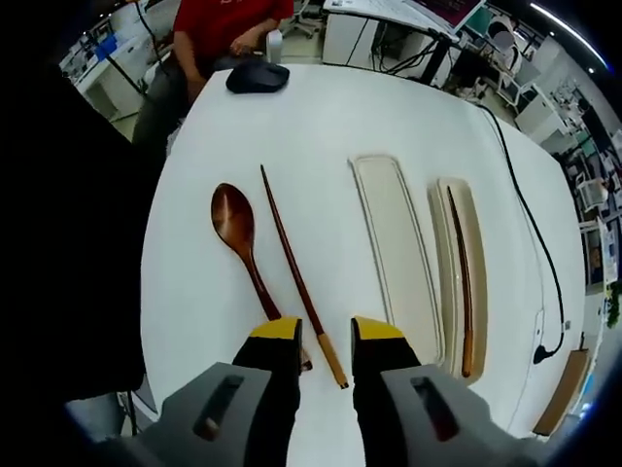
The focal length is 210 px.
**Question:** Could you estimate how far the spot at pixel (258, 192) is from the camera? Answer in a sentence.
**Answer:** The z-distance from the camera to the spot at pixel (258, 192) is 19.8 centimeters.

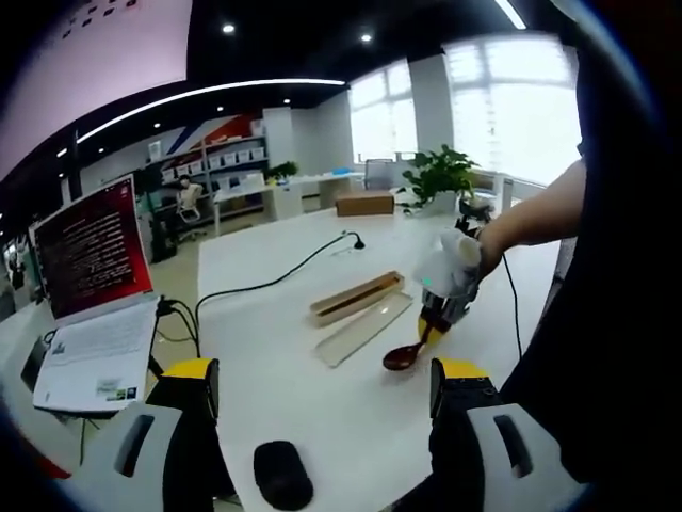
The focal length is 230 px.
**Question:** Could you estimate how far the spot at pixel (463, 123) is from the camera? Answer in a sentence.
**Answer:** The z-distance from the camera to the spot at pixel (463, 123) is 209.9 centimeters.

